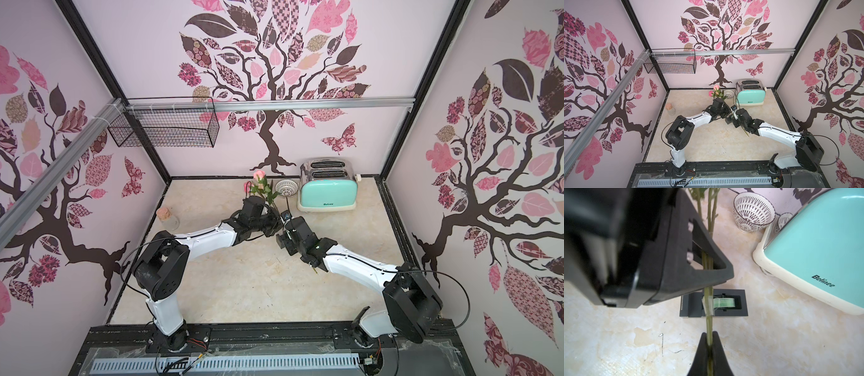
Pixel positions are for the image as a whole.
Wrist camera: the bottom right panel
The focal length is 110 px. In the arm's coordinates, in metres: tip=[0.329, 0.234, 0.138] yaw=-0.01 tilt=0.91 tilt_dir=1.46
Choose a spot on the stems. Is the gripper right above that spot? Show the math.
Stems: at (707, 261)
Going straight down, the gripper lands at: (702, 335)
Gap right in the image ≈ -0.007 m (measured in the arm's xy plane; from this camera angle, the point appears right of the landing spot)
Gap up in the image ≈ 0.062 m
Image right, in the arm's axes = (cos(yaw), sin(yaw)) = (cos(-0.01), sin(-0.01)) = (1.000, -0.010)
Image up, in the arm's axes = (-sin(yaw), cos(yaw)) = (0.010, 1.000)
Move = gap right × image right + gap up × image up = -0.007 × (1.000, -0.010) + 0.062 × (0.010, 1.000) = (-0.006, 0.062) m
Goal = tip + move = (0.329, 0.234) + (-0.006, 0.062) = (0.323, 0.296) m
Distance to move = √((-0.006)² + 0.062²) = 0.062 m
Lined up (within 0.02 m)? 0.062 ≥ 0.02, so no
